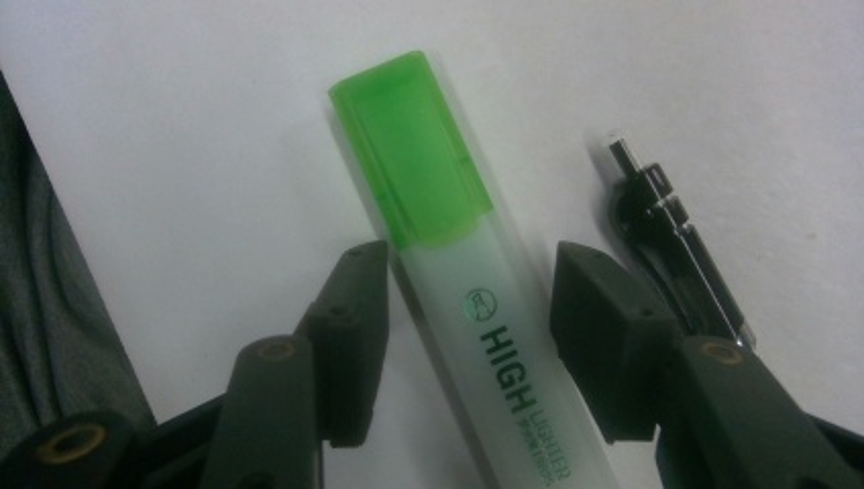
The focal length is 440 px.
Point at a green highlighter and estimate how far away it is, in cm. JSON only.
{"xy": [526, 412], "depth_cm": 10.0}
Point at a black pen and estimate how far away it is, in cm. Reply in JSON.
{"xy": [649, 219], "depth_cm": 10.5}
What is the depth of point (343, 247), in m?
0.109
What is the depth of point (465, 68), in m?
0.110
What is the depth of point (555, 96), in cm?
11.2
